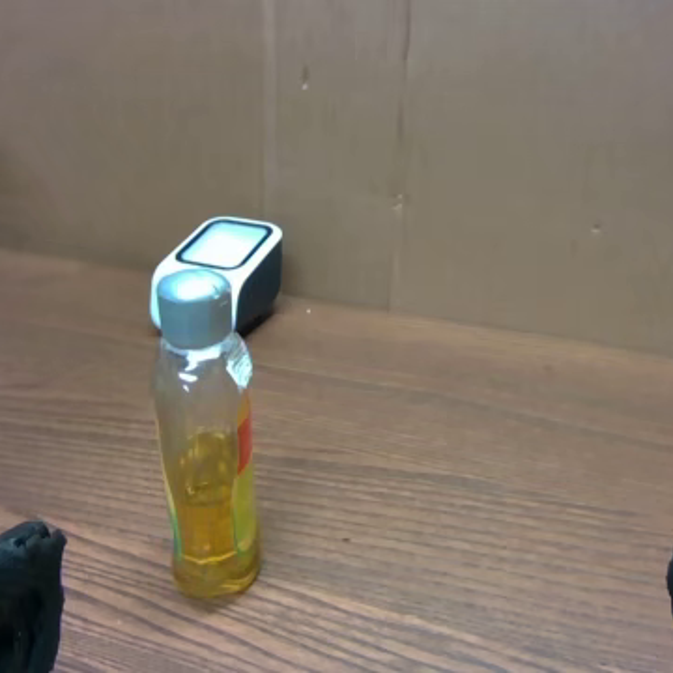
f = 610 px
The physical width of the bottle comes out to 0.040 m.
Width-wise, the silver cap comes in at 0.029 m.
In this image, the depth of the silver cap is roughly 0.254 m.
